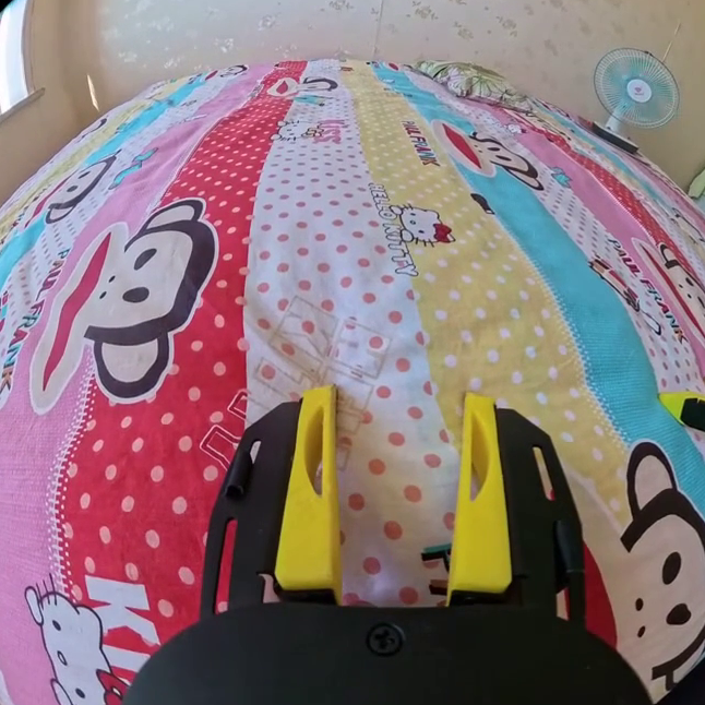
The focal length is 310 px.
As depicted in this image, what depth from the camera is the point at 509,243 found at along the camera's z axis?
27.1 cm

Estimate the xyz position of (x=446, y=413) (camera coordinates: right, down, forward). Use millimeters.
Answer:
(52, 33, 162)

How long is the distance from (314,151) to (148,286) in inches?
10.58

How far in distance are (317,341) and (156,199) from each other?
0.30 metres

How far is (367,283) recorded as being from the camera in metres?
0.22

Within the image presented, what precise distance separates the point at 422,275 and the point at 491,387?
10.1 cm

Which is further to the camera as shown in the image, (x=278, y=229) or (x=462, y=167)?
(x=462, y=167)

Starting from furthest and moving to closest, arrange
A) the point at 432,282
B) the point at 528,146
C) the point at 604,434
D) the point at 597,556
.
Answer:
the point at 528,146 → the point at 432,282 → the point at 604,434 → the point at 597,556

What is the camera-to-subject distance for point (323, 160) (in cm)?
34.1

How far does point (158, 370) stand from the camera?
0.17 meters

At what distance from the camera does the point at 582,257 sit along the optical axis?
29.0 cm

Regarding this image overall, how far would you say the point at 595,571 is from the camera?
0.10 m

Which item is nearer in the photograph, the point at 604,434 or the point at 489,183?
the point at 604,434

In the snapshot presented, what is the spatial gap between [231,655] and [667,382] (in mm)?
367

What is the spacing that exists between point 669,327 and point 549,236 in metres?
0.19

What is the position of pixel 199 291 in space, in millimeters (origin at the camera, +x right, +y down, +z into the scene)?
(-112, -46, 214)

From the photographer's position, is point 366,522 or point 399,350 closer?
point 366,522

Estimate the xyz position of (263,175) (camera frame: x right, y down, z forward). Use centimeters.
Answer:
(-10.4, -20.0, 31.8)

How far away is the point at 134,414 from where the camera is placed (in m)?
0.16

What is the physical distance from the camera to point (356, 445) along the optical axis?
15.0 centimetres

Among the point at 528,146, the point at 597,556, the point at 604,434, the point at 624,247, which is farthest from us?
the point at 528,146

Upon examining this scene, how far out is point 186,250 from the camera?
24.5 centimetres

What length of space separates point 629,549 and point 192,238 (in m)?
0.40
